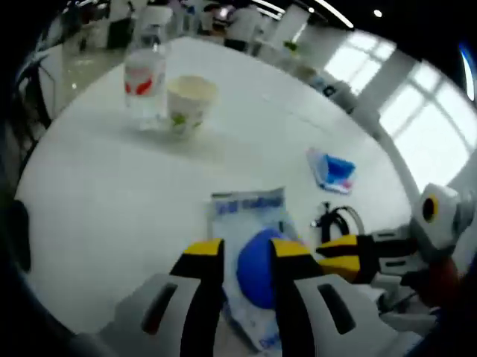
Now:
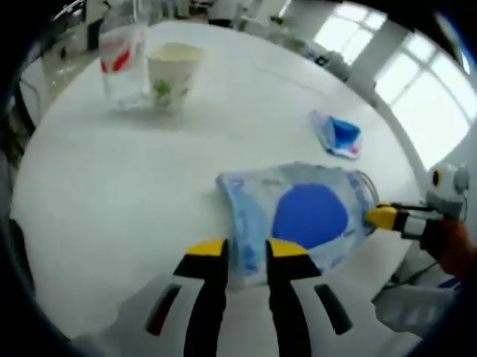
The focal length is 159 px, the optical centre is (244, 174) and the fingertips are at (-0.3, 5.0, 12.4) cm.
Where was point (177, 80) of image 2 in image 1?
[192, 115]
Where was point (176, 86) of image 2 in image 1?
[190, 119]
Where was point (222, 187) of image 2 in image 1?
[216, 207]
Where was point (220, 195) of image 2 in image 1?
[214, 213]
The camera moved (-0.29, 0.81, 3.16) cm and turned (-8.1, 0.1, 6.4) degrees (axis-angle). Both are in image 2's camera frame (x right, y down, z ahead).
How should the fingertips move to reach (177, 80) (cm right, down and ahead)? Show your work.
In image 1: (192, 115)
Lens distortion: too large to triangulate
Depth: about 13.4 cm
Right of the camera: about -6.9 cm
Down from the camera: about -9.8 cm
Offset = (right, down, depth) - fingertips = (-6.9, -9.8, 13.4) - (-0.3, 5.0, 12.4) = (-6.6, -14.8, 1.0) cm
Between the fingers? no
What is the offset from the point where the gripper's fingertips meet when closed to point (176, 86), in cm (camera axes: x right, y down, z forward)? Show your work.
In image 1: (190, 119)
Lens distortion: too large to triangulate
Depth: about 14.0 cm
Right of the camera: about -7.3 cm
Down from the camera: about -9.5 cm
Offset = (right, down, depth) - fingertips = (-7.3, -9.5, 14.0) - (-0.3, 5.0, 12.4) = (-7.0, -14.5, 1.6) cm
Between the fingers? no
